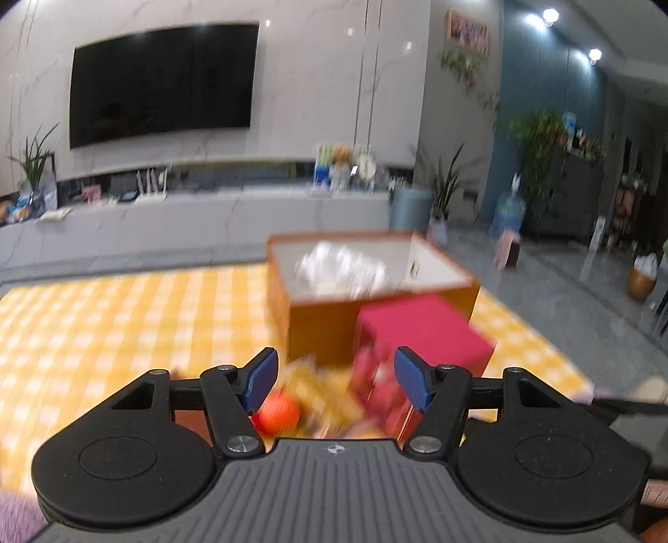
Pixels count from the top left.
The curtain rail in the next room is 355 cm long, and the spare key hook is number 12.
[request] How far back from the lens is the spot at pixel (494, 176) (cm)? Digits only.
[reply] 231.5
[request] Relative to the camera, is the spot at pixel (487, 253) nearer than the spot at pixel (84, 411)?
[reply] no
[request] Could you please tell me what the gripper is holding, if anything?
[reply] Nothing that I can see.
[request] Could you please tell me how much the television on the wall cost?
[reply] I can't tell from the photo.
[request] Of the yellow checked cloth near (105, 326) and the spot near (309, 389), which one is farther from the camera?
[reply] yellow checked cloth
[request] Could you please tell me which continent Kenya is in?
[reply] Kenya is in Africa.
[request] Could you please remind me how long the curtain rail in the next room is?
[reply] The curtain rail in the next room is 355 cm long.
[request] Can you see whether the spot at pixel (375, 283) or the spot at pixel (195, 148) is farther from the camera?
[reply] spot at pixel (195, 148)
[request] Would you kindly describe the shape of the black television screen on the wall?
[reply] The television screen is a wide, flat rectangle.
